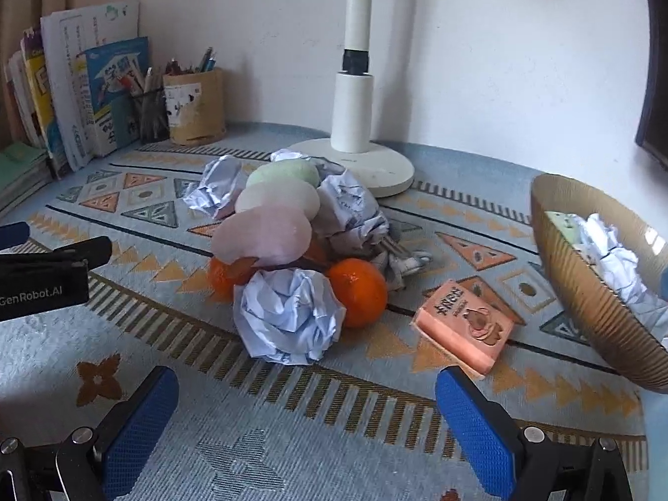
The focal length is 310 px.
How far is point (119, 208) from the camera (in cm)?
30.2
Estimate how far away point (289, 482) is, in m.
0.118
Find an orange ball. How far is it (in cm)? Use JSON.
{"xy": [357, 283], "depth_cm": 17.3}
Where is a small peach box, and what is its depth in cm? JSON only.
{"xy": [454, 319], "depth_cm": 16.5}
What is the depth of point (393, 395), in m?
0.153
